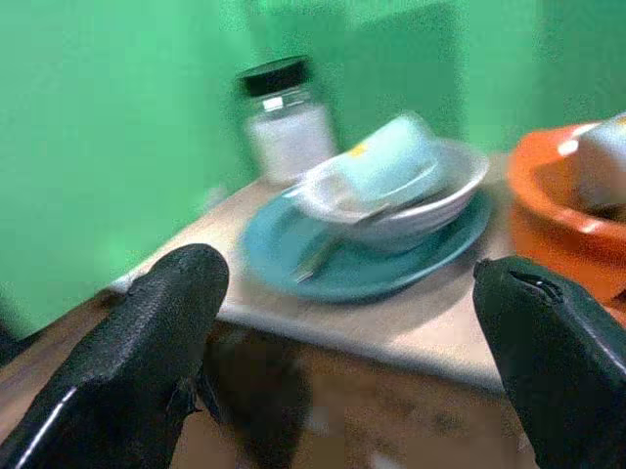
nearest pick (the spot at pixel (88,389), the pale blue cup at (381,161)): spot at pixel (88,389)
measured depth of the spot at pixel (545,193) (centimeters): 30.0
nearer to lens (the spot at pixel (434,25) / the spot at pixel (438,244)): spot at pixel (438,244)
